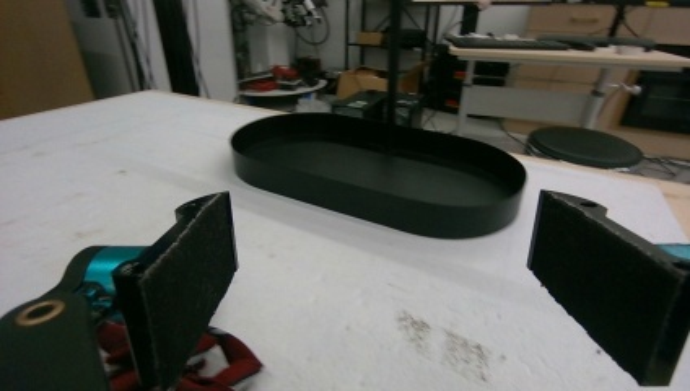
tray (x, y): <383, 175>
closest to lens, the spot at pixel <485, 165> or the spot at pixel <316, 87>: the spot at pixel <485, 165>
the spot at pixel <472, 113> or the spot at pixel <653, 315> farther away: the spot at pixel <472, 113>
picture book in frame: no
